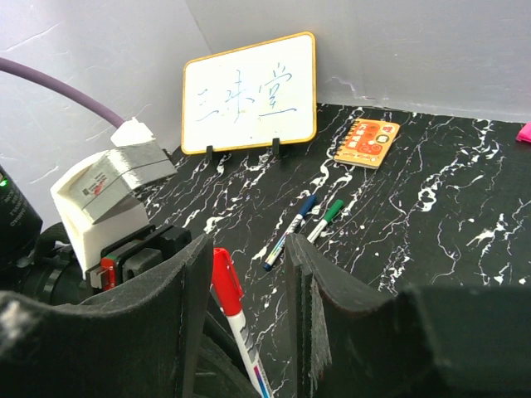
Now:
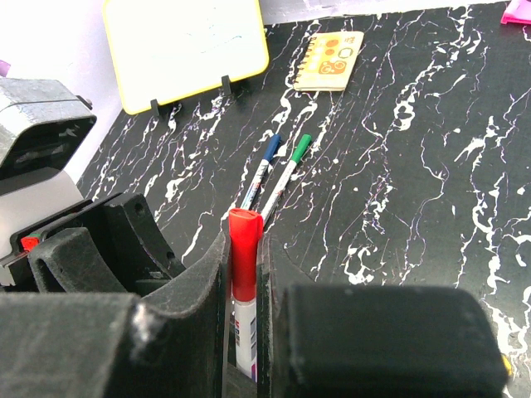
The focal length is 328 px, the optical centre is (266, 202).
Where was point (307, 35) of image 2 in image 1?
[351, 118]
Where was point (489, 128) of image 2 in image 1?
[499, 223]
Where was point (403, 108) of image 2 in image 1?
[427, 193]
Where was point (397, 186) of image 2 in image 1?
[413, 257]
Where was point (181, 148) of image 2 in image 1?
[225, 191]
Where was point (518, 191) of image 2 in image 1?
[519, 281]
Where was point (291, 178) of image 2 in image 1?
[321, 235]
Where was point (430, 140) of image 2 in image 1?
[447, 224]
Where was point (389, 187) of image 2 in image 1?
[406, 258]
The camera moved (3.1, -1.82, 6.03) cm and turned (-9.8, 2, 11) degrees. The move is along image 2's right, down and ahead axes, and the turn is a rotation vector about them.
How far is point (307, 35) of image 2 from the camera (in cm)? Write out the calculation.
Match in image 1: (351, 118)
Lens distortion: small
With the camera's turn undone = (351, 118) rotated by (9.8, -2, -11) degrees = (320, 41)
Disparity in x = 320 - 307 = 13 px
Pixels from centre = 320 - 266 = 54 px
Depth = (focal length * move right - pixels from centre * move ahead) / disparity = (328 * 3.1 - 54 * 6.03) / 13 = (1016.8 - 325.62) / 13 = 691.18 / 13 = 53.2 cm
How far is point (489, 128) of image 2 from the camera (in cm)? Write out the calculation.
Match in image 1: (499, 223)
Lens distortion: small
With the camera's turn undone = (499, 223) rotated by (9.8, -2, -11) degrees = (480, 124)
Disparity in x = 480 - 489 = -9 px, too small to triangulate
Estimated depth ≈ 34.1 cm
